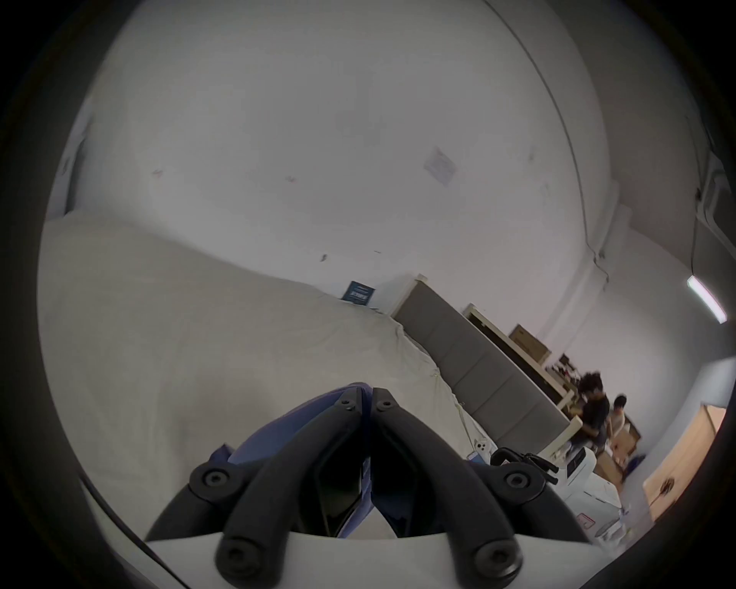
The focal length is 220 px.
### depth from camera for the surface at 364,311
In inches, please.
approx. 48.7 in

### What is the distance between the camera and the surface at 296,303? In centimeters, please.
approx. 92.0 cm

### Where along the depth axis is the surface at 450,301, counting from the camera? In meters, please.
approx. 1.756 m

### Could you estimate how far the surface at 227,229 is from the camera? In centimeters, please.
approx. 85.3 cm

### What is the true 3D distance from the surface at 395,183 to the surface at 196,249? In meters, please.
approx. 1.057 m

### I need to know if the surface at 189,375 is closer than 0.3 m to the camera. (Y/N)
N

